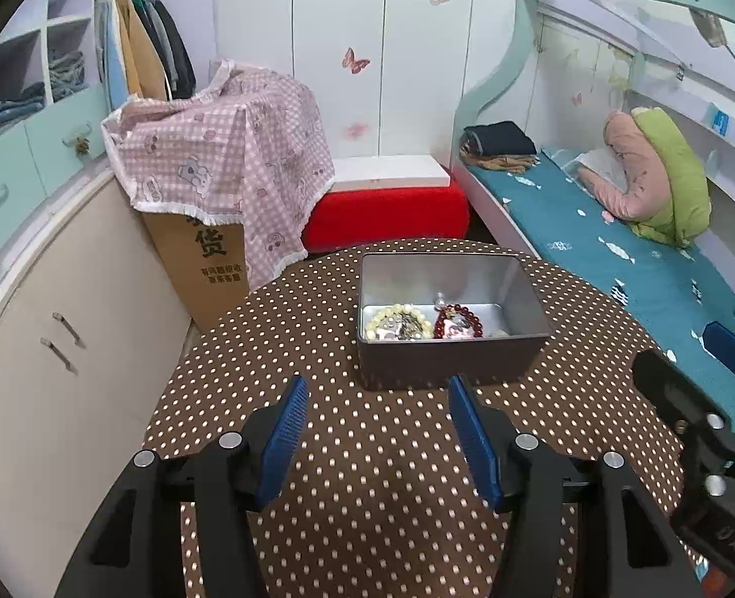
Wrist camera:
Please report the distance between the lens and pixel (420,233).
=> About 55.2 inches
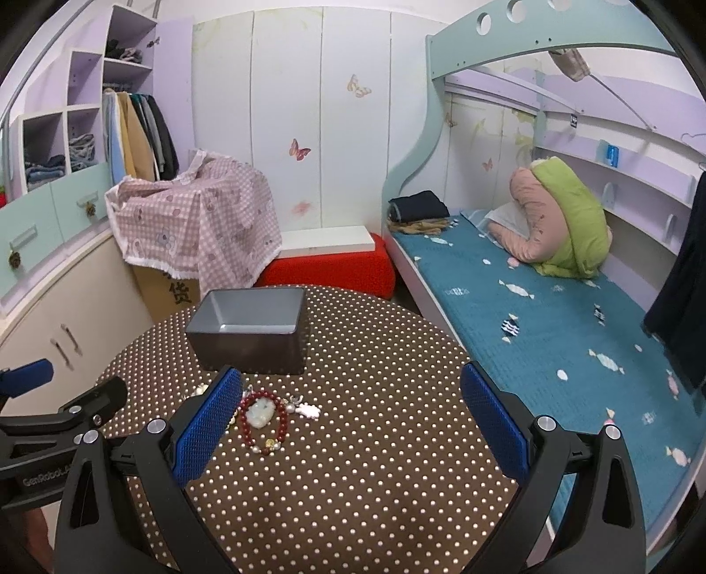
Please report the distance between the lens and pixel (194,442).
=> About 2.6 inches
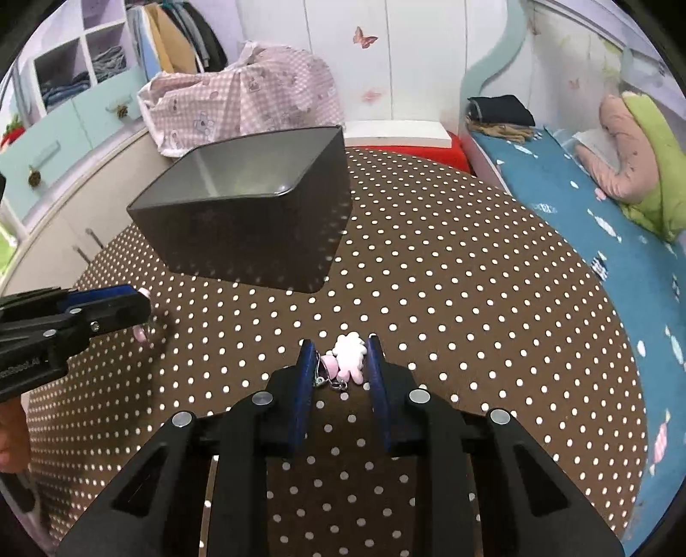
Please report the distance between the lens and pixel (493,214).
=> About 7.2 inches
